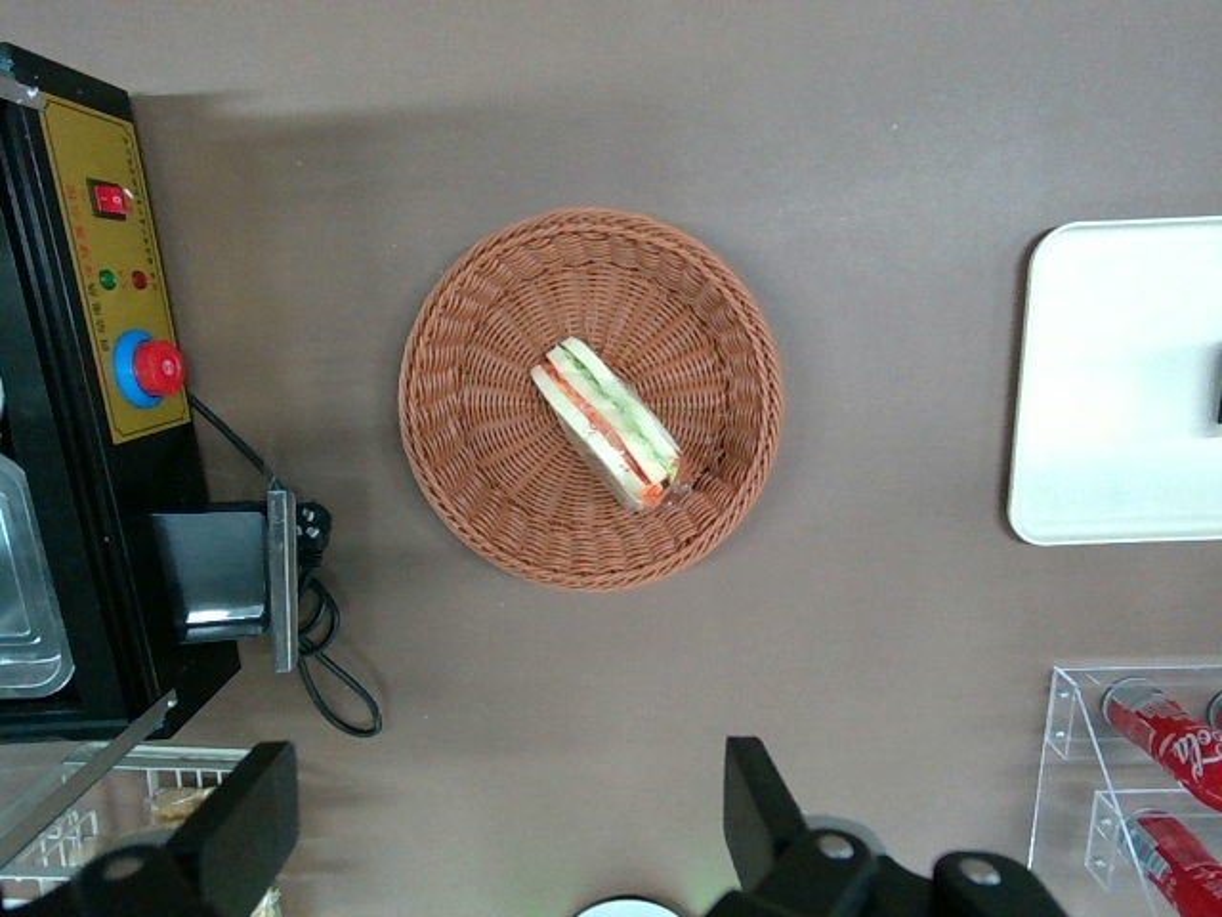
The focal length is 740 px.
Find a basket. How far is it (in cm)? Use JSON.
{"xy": [478, 384], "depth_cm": 60.3}
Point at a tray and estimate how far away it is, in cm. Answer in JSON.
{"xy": [1117, 384], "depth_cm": 60.3}
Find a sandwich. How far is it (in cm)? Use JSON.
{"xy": [606, 425], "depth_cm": 52.7}
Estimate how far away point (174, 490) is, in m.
0.585
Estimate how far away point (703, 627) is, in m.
0.662
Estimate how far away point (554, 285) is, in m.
0.583
